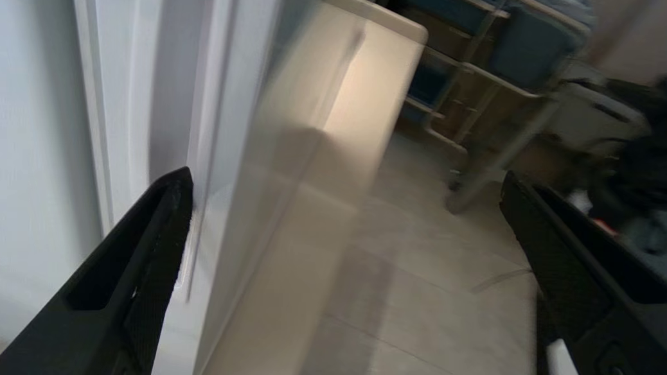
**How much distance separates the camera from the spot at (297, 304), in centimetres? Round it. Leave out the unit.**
39

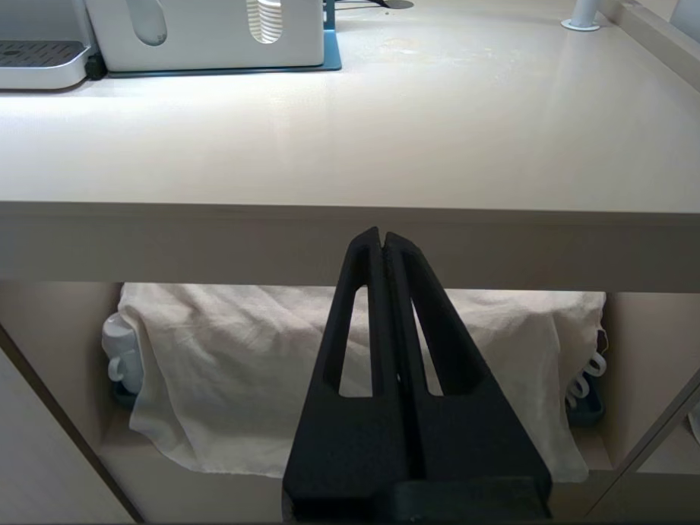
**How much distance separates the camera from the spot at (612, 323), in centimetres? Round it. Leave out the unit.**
77

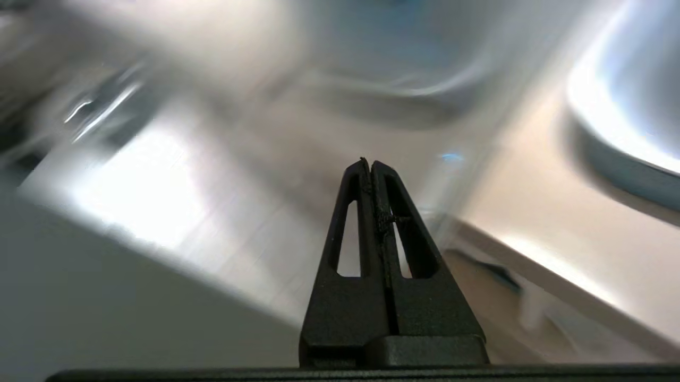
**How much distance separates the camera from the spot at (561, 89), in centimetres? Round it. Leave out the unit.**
47

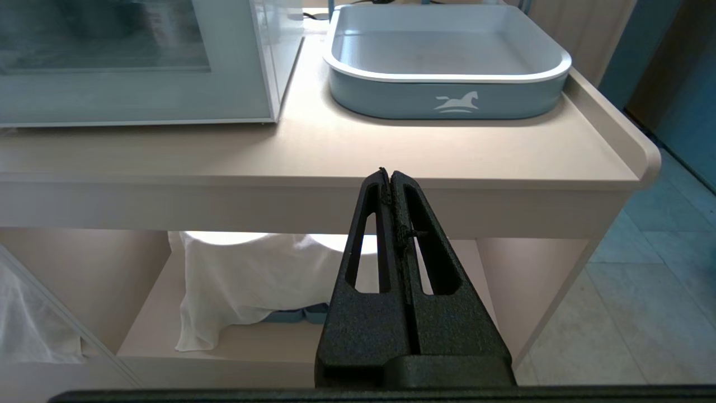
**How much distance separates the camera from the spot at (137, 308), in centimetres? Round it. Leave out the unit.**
82

